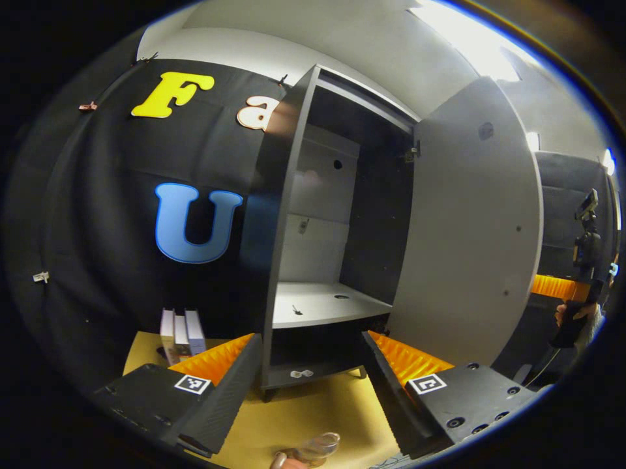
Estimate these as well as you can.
Estimate the distance between the camera and the point at 291,110. No need to be exact. Tell me briefly. Answer: I'd estimate 38 cm.
how far away is the point at 220,213 from the point at 285,157
No need to be exact. Tell me briefly. Answer: 44 cm or so.
hey which is further back, the point at 439,256 or the point at 285,157
Tell me briefly. Answer: The point at 439,256 is farther.
distance camera the point at 338,355
No need to be exact. Tell me briefly. Answer: The camera is 52 cm from the point at 338,355.
What's the distance to the point at 450,156 from the camera position? No need to be exact. Tell me briefly. Answer: The depth is 40 cm.
What's the z-distance of the point at 186,102 from the camera? No need to be exact. Tell me briefly. Answer: 54 cm, roughly.
